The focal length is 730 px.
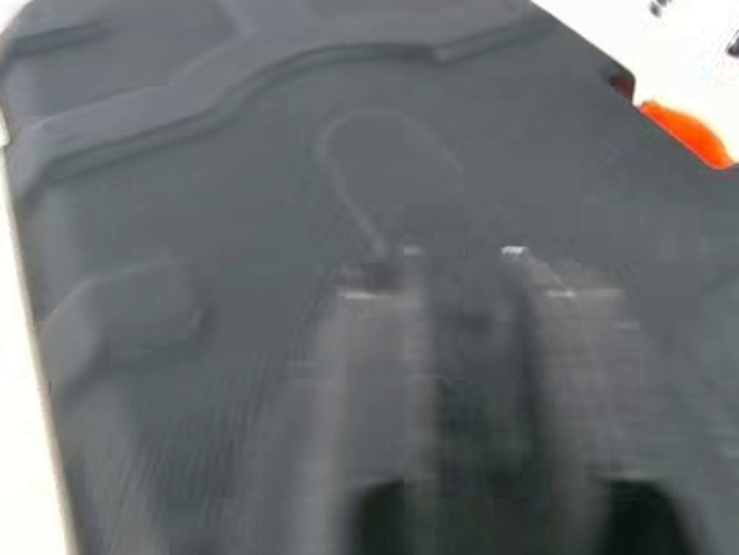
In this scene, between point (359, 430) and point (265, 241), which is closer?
point (359, 430)

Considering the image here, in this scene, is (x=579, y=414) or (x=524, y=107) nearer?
(x=579, y=414)

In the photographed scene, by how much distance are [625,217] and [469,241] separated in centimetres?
2.9

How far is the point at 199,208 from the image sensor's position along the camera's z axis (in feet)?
0.457

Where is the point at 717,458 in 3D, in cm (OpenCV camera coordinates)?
(3.0, 1.6, 6.2)

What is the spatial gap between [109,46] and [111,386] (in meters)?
0.104

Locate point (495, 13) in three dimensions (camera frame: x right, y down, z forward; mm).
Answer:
(32, -66, 179)

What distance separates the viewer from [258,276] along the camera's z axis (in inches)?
5.03

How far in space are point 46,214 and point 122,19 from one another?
0.072 m

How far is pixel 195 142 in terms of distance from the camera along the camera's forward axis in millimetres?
154

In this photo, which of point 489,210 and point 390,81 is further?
point 390,81

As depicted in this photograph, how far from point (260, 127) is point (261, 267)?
0.135ft

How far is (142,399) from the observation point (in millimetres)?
109

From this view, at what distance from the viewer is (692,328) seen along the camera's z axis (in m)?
0.109

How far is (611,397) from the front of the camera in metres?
0.065

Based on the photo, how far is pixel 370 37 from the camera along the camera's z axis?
17.7 cm

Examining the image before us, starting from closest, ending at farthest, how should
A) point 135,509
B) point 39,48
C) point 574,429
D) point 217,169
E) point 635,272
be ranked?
1. point 574,429
2. point 135,509
3. point 635,272
4. point 217,169
5. point 39,48

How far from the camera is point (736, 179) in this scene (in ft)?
0.435

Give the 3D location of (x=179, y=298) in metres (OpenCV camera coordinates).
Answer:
(-0.031, 0.003, 0.123)

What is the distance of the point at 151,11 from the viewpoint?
0.192 m

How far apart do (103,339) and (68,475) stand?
2.1 cm

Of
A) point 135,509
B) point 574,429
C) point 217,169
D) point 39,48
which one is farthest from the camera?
point 39,48

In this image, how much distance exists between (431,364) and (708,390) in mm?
56
